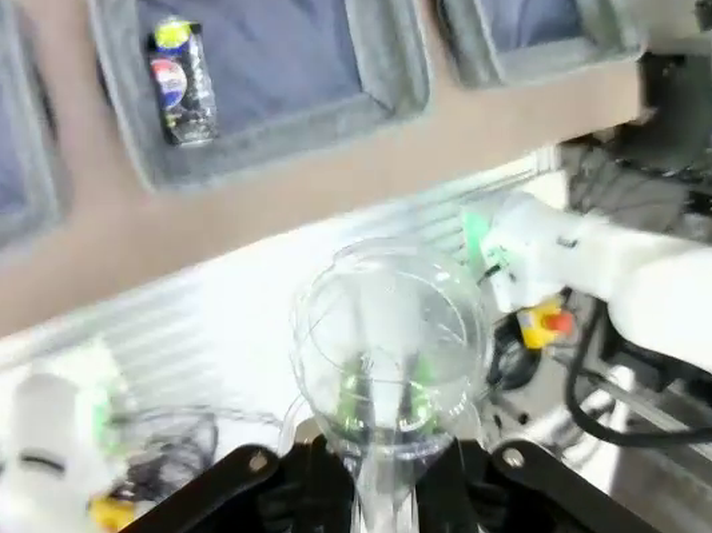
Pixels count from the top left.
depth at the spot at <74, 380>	58.1cm
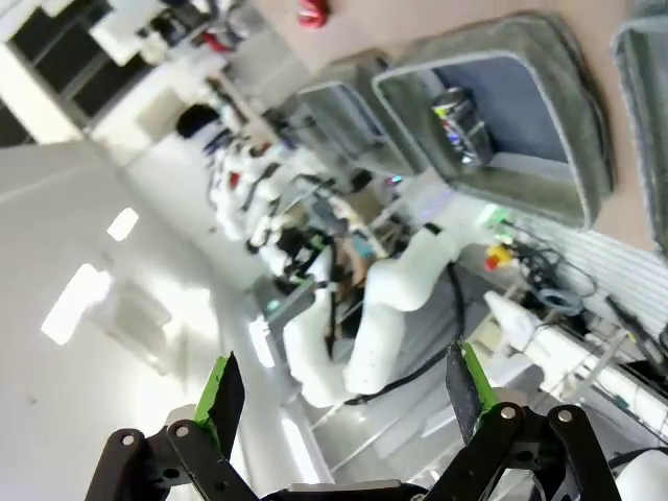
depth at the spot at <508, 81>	38.1cm
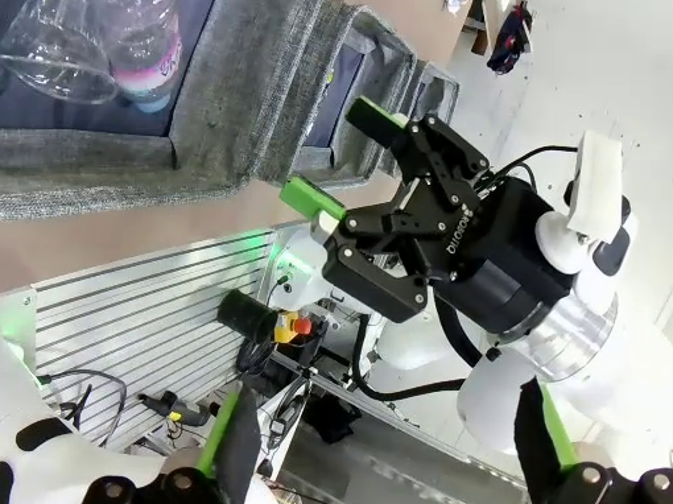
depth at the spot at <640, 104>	292.3cm
